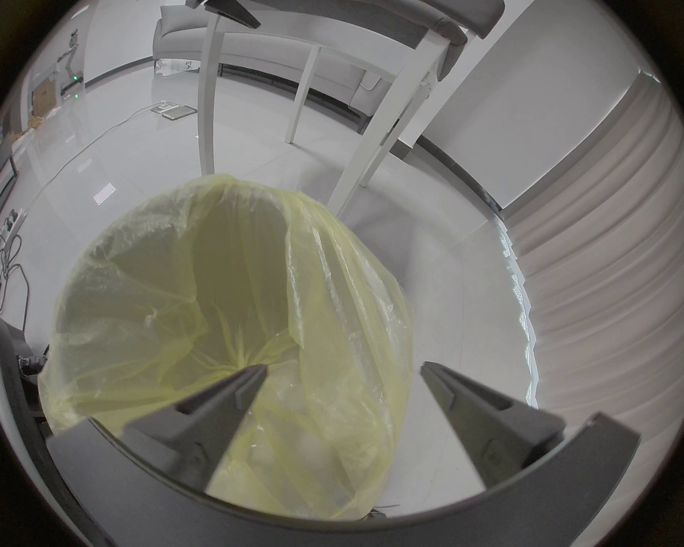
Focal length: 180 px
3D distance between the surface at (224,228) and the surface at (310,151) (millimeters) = 652
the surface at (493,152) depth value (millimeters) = 1111
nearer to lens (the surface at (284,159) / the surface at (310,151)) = surface at (284,159)
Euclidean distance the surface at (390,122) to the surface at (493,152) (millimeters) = 1771
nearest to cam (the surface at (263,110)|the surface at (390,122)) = surface at (390,122)
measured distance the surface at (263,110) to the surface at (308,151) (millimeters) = 425
